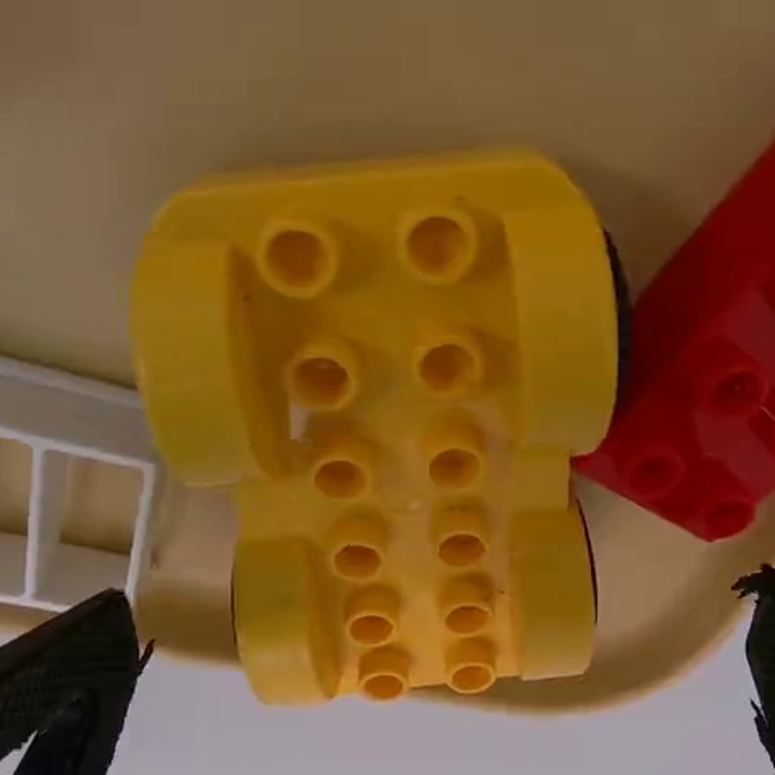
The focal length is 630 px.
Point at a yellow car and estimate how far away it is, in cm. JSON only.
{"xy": [389, 341], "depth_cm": 7.8}
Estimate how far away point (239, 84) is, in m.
0.08
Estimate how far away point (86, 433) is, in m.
0.10
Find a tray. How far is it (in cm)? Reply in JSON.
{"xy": [365, 81], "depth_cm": 8.4}
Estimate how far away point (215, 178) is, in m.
0.08
